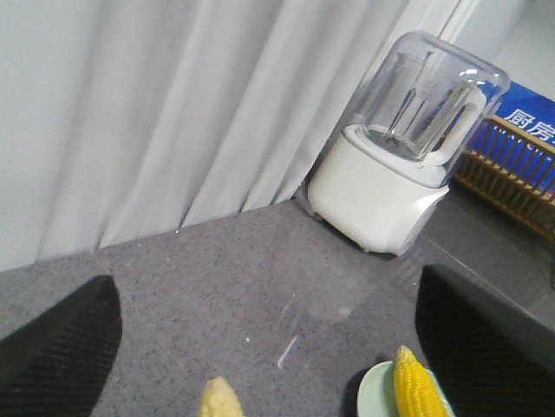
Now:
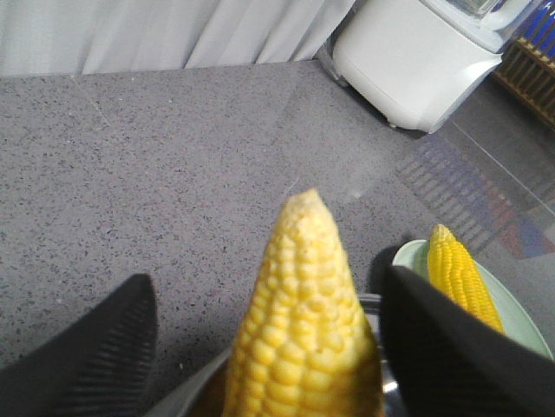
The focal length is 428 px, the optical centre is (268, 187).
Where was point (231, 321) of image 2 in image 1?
out of view
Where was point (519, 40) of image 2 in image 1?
[478, 157]
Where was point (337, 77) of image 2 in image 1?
[313, 214]
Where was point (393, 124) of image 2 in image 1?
[365, 249]
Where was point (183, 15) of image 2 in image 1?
[178, 190]
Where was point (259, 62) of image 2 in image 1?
[244, 210]
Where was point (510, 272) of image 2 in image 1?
hidden
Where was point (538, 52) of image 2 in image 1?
[497, 166]
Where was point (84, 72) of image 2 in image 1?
[101, 246]
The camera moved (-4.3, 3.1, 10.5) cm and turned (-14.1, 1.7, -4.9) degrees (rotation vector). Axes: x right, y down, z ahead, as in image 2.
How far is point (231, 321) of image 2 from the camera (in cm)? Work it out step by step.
In image 1: out of view, so can't triangulate
Depth ≈ 29.4 cm
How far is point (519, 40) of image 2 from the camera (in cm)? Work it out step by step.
In image 1: (478, 157)
Lens distortion: small
Without the rotation = (478, 157) rotated by (14.1, -1.7, 4.9) degrees = (478, 67)
Shift in x = 478 - 519 = -41 px
Pixels from centre = 478 - 268 = 210 px
Depth = (focal length × move right - pixels from centre × move ahead) / shift = (428 × (-4.3) - 210 × 10.5) / (-41) = (-1840.4 - 2205) / (-41) = -4045.4 / (-41) = 98.7 cm
